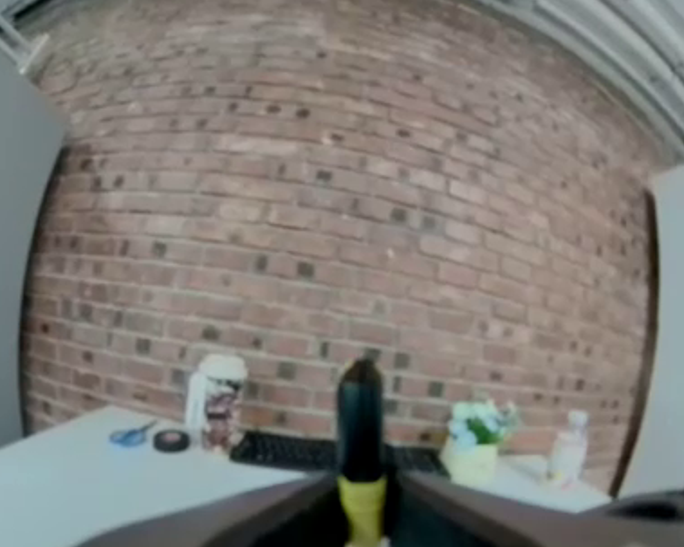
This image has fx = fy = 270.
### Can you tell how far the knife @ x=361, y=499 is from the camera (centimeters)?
The camera is 7.2 cm from the knife @ x=361, y=499.

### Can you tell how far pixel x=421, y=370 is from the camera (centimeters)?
The camera is 59.8 cm from pixel x=421, y=370.

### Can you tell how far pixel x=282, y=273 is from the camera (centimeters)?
The camera is 61.3 cm from pixel x=282, y=273.

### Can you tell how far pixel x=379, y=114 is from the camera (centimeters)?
The camera is 71.3 cm from pixel x=379, y=114.

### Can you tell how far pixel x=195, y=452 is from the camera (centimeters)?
The camera is 40.6 cm from pixel x=195, y=452.

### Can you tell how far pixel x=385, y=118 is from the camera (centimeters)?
The camera is 71.2 cm from pixel x=385, y=118.

